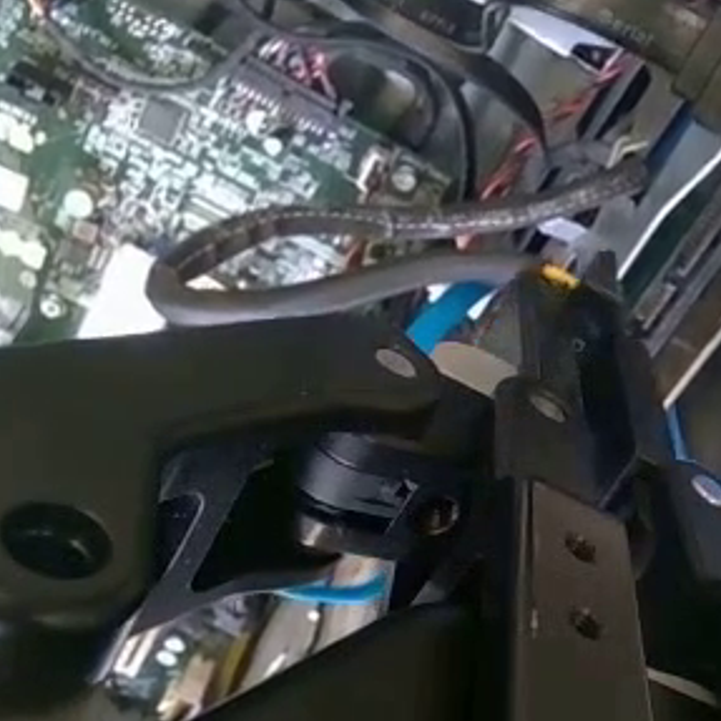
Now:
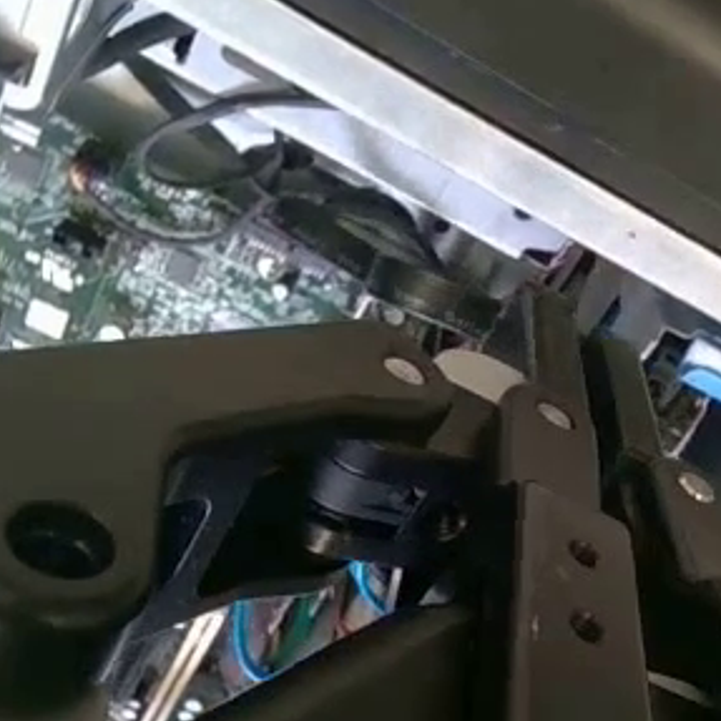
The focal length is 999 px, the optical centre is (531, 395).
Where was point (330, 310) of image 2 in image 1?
[330, 176]
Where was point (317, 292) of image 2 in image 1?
[315, 152]
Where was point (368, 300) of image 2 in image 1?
[374, 159]
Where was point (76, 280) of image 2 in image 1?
[36, 138]
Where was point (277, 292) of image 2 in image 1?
[270, 149]
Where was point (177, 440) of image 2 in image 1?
on the gripper
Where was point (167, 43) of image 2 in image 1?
out of view
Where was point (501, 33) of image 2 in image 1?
out of view
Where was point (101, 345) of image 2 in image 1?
on the gripper
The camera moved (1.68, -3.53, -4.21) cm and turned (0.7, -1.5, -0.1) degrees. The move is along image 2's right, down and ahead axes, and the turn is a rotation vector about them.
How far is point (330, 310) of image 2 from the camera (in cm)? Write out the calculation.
In image 1: (330, 176)
Lens distortion: small
Without the rotation = (330, 176) rotated by (-0.7, 1.5, 0.1) degrees = (358, 189)
Parallax in y = 189 - 310 = -121 px
Pixels from centre = 189 - 395 = -206 px
Depth = (focal length × move down - pixels from centre × move ahead) / parallax = (999 × (-3.53) - (-206) × (-4.21)) / (-121) = (-3526.47 - 867.26) / (-121) = -4393.73 / (-121) = 36.3 cm
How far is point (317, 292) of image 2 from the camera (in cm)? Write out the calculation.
In image 1: (315, 152)
Lens distortion: small
Without the rotation = (315, 152) rotated by (-0.7, 1.5, 0.1) degrees = (343, 166)
Parallax in y = 166 - 292 = -126 px
Pixels from centre = 166 - 395 = -229 px
Depth = (focal length × move down - pixels from centre × move ahead) / parallax = (999 × (-3.53) - (-229) × (-4.21)) / (-126) = (-3526.47 - 964.09) / (-126) = -4490.56 / (-126) = 35.6 cm
